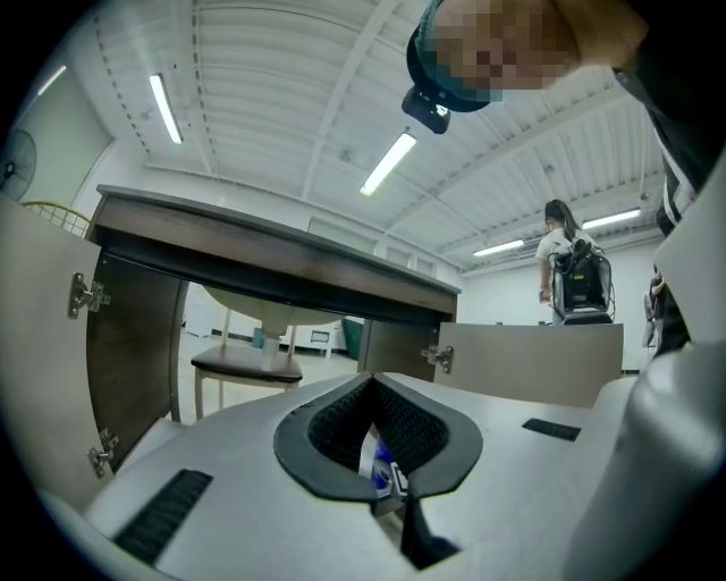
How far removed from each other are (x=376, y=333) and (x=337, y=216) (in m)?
3.266

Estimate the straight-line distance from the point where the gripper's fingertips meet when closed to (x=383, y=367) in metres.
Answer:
0.506

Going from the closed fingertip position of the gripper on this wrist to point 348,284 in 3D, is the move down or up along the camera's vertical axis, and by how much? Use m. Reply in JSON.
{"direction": "up", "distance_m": 0.061}

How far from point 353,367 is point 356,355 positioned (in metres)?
0.415

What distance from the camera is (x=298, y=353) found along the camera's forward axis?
2.329 m

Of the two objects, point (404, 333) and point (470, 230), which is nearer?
point (404, 333)

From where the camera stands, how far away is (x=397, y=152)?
159.5 centimetres

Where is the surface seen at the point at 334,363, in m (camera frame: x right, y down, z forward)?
(-0.435, 1.010, 2.195)

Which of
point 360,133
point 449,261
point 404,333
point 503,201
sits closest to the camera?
point 404,333

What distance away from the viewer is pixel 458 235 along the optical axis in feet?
11.411

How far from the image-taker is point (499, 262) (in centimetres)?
370.3

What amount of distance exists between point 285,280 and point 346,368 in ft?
7.056

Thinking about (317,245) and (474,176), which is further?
(474,176)

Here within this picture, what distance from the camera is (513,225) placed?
2537 millimetres

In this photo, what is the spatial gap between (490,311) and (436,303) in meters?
4.824

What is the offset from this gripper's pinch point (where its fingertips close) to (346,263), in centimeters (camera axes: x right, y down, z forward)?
(-3.7, -9.2, 14.3)

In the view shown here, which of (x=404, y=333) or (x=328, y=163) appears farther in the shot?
(x=328, y=163)

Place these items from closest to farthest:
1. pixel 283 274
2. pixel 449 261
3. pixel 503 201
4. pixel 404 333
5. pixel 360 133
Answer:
pixel 283 274 < pixel 404 333 < pixel 360 133 < pixel 503 201 < pixel 449 261

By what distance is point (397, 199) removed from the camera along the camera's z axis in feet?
9.219

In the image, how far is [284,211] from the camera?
9.439 feet

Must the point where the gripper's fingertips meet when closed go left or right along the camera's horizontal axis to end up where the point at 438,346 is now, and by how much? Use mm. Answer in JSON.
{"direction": "right", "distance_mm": 164}

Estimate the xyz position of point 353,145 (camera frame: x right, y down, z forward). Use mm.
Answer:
(-169, -1903, 1865)

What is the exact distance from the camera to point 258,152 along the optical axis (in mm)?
1959

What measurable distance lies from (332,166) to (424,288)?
2.762 m

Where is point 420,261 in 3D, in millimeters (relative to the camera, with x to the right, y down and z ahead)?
(1396, -723, 4262)

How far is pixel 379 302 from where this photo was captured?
0.938 feet

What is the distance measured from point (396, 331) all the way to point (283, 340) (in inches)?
85.28
